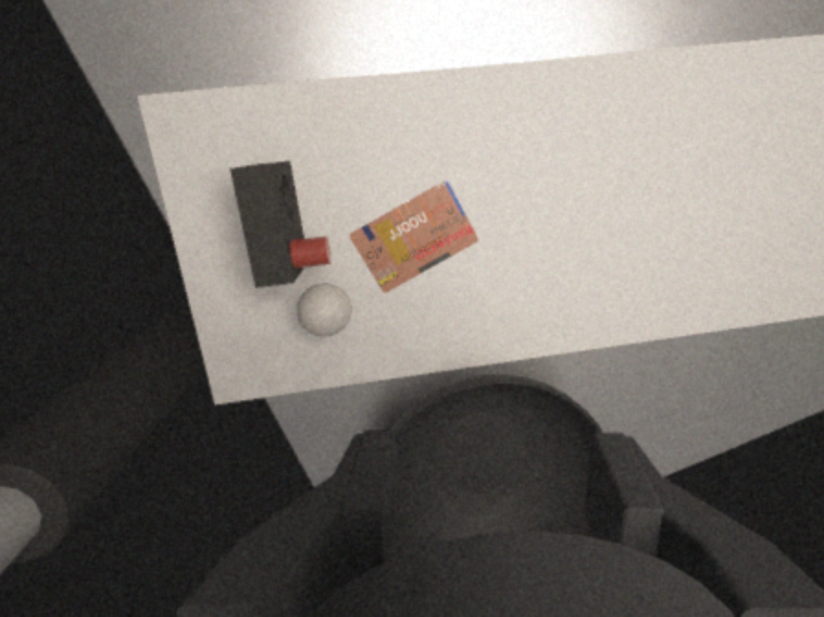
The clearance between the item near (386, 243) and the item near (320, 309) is 2.5 cm.
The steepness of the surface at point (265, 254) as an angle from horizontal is 0 deg.
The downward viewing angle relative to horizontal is 72 deg.
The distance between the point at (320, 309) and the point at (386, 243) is 7.2 cm.
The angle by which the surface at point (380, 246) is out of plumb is 90 deg.
